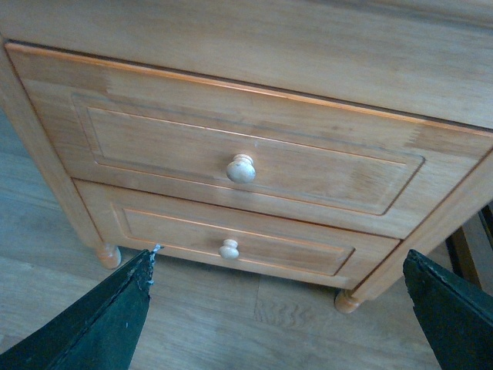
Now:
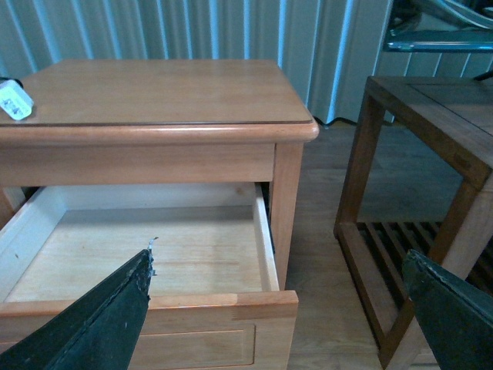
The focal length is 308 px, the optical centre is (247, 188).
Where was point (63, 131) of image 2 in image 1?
out of view
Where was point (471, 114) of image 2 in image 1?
out of view
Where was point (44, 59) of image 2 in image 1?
out of view
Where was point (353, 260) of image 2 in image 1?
[464, 248]
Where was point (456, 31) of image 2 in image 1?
out of view
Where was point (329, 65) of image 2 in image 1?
out of view
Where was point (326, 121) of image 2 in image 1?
hidden
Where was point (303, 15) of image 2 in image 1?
out of view
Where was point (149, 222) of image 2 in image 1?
hidden
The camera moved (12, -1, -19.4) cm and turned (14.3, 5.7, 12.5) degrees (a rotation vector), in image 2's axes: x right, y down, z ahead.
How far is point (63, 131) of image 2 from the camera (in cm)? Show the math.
Match in image 1: out of view, so can't triangulate
Estimated depth: about 36.8 cm
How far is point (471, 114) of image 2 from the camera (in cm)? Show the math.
Match in image 1: out of view, so can't triangulate
Estimated depth: about 48.9 cm
